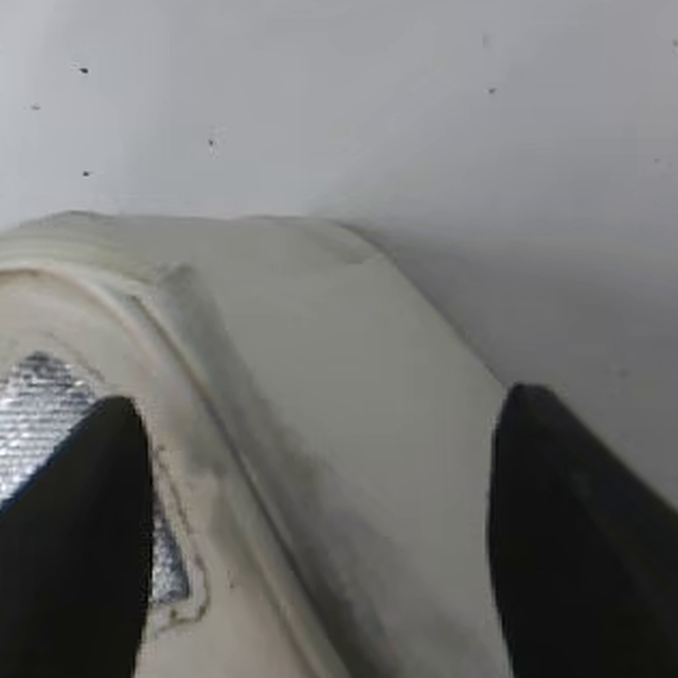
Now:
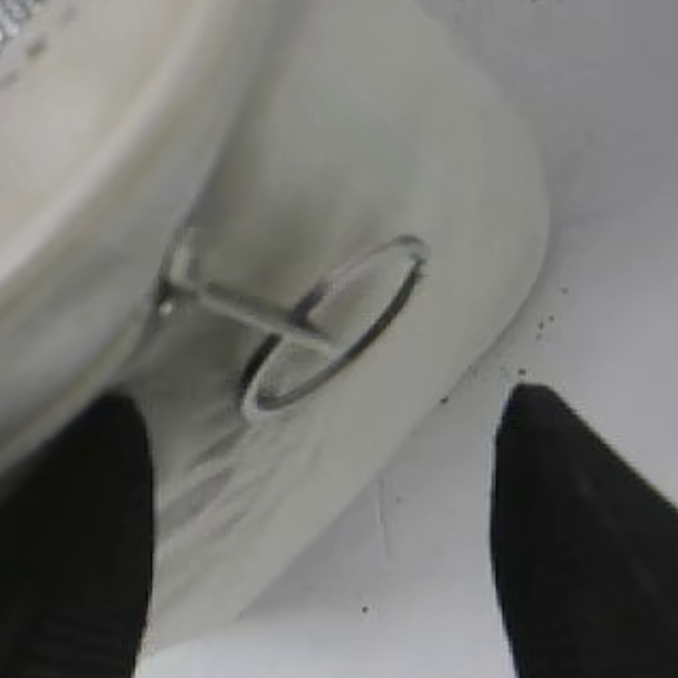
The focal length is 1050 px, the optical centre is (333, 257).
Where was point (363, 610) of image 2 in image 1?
out of view
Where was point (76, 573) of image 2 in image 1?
on the gripper
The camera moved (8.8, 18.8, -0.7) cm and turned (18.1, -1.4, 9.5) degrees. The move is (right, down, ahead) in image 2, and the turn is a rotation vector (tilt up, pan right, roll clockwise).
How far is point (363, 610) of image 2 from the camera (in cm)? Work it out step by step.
Match in image 1: out of view, so can't triangulate
Depth ≈ 19.1 cm
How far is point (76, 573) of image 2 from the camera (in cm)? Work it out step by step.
Match in image 1: it moves with the camera, so can't triangulate
Depth ≈ 9.1 cm
